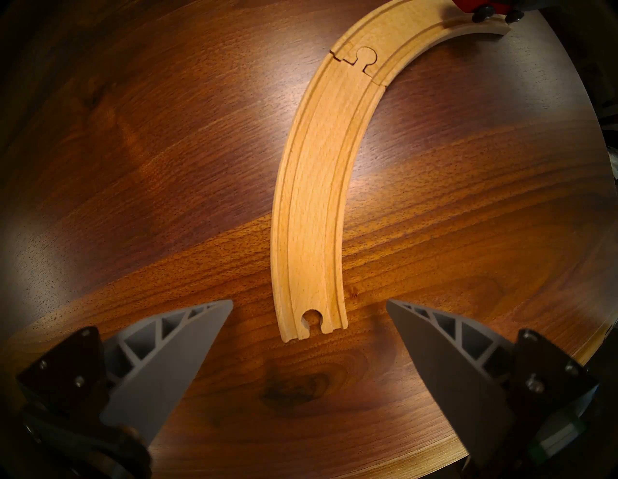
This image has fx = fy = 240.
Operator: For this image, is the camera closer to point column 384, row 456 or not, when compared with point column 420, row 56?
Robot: No
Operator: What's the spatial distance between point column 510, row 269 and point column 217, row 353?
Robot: The distance is about 21.0 cm.
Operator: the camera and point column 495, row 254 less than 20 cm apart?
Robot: Yes
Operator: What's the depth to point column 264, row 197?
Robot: Somewhere near 13.9 cm.
